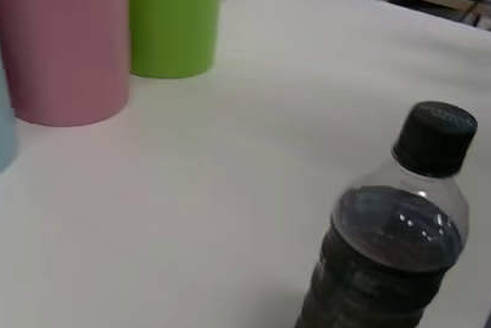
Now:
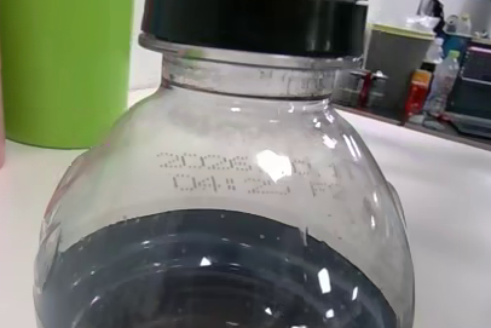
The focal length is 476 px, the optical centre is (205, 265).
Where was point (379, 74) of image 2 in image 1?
out of view
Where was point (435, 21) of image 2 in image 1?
out of view
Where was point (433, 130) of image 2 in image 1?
out of view
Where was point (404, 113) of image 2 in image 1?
out of view
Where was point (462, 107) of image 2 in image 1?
out of view
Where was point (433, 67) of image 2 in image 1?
out of view
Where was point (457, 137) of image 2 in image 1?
out of view
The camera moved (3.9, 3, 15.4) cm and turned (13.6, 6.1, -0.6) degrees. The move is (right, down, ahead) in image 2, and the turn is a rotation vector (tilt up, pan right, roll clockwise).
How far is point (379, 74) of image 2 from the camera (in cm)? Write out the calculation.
In image 1: out of view, so can't triangulate
Depth ≈ 151.5 cm
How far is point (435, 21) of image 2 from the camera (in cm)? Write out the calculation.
In image 1: out of view, so can't triangulate
Depth ≈ 167.9 cm
